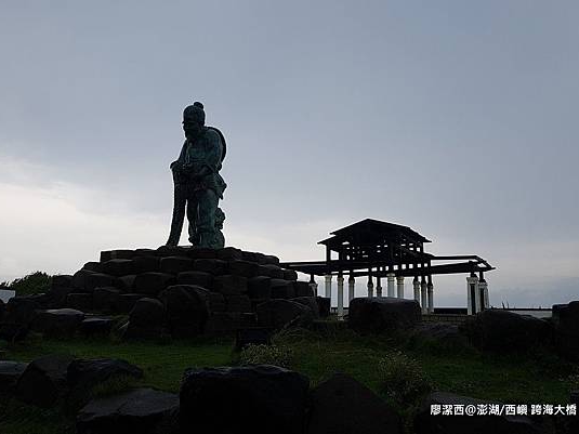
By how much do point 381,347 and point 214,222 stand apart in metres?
8.62

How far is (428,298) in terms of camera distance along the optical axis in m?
33.2

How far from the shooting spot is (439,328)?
8402 millimetres

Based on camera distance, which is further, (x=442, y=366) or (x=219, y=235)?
(x=219, y=235)

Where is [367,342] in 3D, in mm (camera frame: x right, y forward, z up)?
(1266, 8418, -2043)

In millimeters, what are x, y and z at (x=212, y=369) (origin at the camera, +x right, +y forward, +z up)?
(-749, 5005, -1486)

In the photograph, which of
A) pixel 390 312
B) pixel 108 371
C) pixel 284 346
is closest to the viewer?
pixel 108 371

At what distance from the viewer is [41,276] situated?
26.3 meters

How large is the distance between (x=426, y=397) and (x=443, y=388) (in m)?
0.97

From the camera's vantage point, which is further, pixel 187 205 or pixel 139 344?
pixel 187 205

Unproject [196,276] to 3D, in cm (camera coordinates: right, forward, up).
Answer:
(-230, 1270, -147)

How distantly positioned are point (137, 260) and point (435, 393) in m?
10.4

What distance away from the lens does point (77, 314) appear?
35.5 ft

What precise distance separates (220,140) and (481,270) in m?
19.0

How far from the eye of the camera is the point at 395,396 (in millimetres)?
5414

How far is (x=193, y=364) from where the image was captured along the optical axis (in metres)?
7.53

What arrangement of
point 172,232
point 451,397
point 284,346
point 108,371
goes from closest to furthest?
point 451,397 → point 108,371 → point 284,346 → point 172,232

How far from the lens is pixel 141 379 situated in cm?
632

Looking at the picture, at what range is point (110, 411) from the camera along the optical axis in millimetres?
5206

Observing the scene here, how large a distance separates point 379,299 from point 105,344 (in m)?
5.24

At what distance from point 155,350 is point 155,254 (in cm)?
558

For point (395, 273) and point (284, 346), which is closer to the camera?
point (284, 346)

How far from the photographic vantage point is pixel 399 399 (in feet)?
17.4
